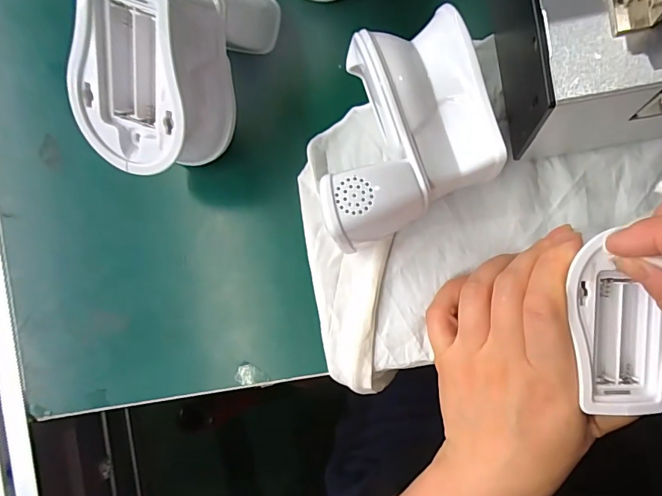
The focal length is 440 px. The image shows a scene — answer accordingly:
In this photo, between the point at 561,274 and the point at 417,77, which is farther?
the point at 417,77

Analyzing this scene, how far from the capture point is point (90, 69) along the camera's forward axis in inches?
9.71

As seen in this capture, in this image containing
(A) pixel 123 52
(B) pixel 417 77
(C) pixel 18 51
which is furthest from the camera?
(C) pixel 18 51

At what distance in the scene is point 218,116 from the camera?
0.275 m

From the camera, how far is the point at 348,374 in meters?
0.266

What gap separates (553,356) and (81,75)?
0.888 ft

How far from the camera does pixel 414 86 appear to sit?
0.721 ft

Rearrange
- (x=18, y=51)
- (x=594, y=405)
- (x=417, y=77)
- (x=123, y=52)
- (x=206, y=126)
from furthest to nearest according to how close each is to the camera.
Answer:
(x=18, y=51)
(x=206, y=126)
(x=123, y=52)
(x=417, y=77)
(x=594, y=405)

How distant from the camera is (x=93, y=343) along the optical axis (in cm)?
37.7

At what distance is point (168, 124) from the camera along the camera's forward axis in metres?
0.243

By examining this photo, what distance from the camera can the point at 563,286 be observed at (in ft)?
0.621

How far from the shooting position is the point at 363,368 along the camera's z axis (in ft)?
0.857

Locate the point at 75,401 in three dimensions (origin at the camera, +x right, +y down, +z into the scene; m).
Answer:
(-0.191, 0.119, 0.352)

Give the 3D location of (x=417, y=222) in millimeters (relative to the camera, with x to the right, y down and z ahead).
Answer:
(55, -15, 269)

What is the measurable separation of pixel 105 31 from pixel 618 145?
0.280 m

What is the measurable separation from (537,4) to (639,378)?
0.180m

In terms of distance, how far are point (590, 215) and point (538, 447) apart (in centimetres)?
13.8

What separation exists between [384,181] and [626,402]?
159 mm

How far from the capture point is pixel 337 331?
0.266 metres

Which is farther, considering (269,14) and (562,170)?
(269,14)

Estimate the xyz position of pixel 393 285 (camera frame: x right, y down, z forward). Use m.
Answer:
(0.040, 0.024, 0.266)

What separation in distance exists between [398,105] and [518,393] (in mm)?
153
